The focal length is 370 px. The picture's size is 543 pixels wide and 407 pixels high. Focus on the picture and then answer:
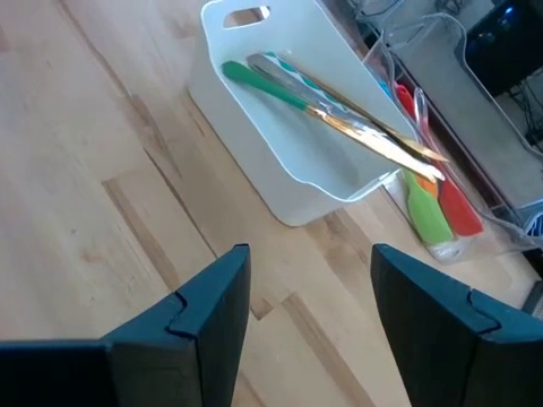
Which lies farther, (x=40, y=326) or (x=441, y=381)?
(x=40, y=326)

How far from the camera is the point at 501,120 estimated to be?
44.9 centimetres

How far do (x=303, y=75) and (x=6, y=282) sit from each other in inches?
12.26

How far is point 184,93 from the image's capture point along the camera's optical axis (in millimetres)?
349

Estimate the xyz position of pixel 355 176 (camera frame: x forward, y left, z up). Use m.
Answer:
(0.393, -0.091, 0.029)

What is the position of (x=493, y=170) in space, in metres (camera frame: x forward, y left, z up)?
(0.478, -0.297, 0.045)

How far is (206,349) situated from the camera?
6.2 centimetres

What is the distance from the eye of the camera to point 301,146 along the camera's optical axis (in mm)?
381

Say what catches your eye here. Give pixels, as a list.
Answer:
- dish [264, 124]

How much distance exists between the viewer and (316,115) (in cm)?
34.0

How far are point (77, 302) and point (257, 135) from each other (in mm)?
174

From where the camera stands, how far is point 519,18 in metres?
2.208

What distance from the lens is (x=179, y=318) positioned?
0.065 meters

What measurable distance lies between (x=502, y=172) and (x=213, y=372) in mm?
517

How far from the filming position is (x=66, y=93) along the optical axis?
0.299 m

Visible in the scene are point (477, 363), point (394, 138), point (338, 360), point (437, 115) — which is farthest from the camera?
point (437, 115)

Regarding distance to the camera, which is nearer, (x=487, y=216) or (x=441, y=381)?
(x=441, y=381)

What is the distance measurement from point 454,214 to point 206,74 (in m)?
0.318
